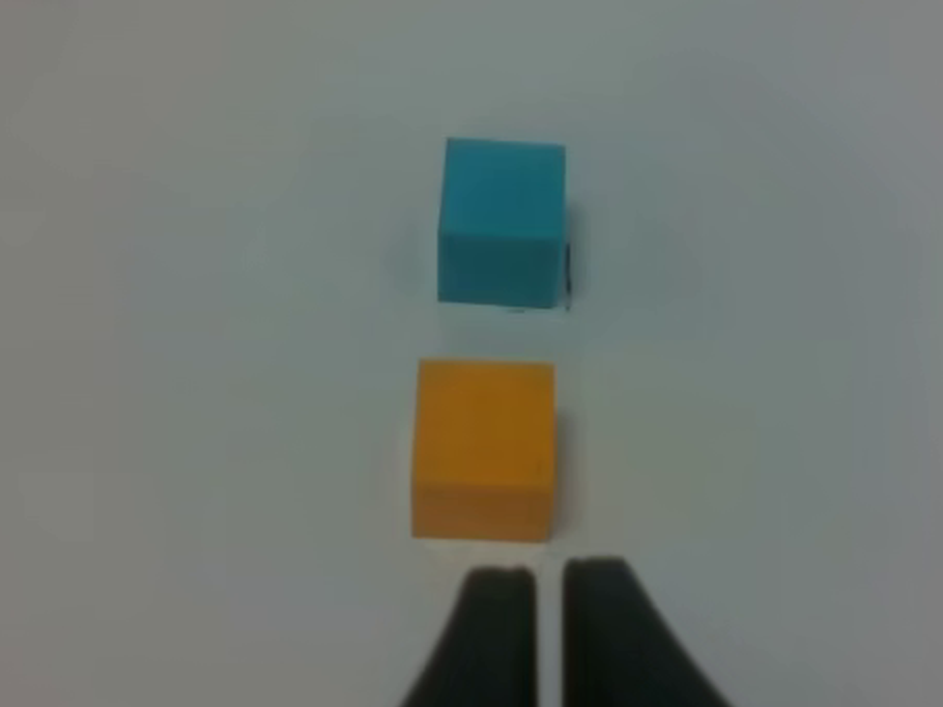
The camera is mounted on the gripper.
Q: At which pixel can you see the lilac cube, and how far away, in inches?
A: This photo doesn't show any lilac cube.
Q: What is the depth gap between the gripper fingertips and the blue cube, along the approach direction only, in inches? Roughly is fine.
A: 11 inches
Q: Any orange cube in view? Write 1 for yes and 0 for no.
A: 1
